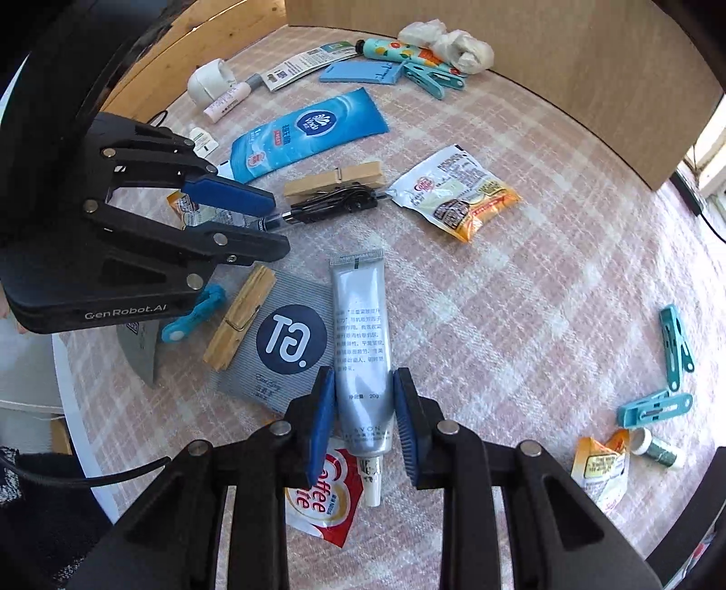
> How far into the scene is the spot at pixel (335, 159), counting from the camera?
Around 6.6 inches.
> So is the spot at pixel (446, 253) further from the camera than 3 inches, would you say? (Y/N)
Y.
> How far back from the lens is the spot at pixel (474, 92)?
Around 6.4 inches.
